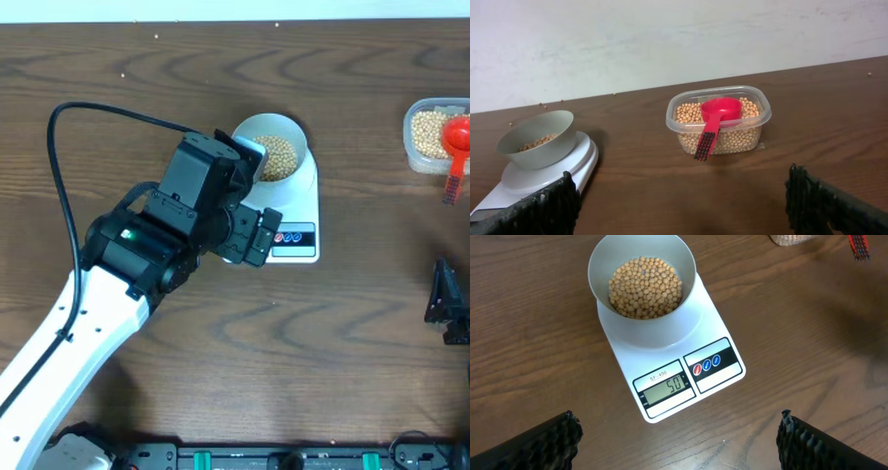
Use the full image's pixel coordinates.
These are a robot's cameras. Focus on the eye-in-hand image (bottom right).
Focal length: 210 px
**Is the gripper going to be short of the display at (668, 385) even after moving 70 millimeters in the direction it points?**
yes

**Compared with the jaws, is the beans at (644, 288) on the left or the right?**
left

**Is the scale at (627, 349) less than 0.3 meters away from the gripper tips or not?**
yes

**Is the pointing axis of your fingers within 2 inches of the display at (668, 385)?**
no

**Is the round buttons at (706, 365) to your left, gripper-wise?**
no

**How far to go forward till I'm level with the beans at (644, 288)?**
~207 millimeters

